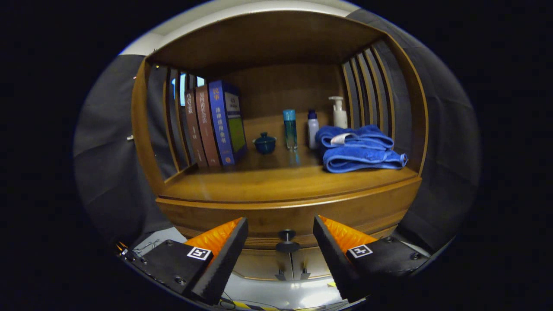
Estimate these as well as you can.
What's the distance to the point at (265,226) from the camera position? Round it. 19 centimeters
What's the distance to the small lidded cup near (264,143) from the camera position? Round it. 40 centimeters
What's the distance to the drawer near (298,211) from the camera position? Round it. 18 centimeters
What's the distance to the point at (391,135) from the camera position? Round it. 25 centimeters
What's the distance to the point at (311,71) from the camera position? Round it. 42 centimeters
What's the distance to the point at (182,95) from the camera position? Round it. 29 centimeters
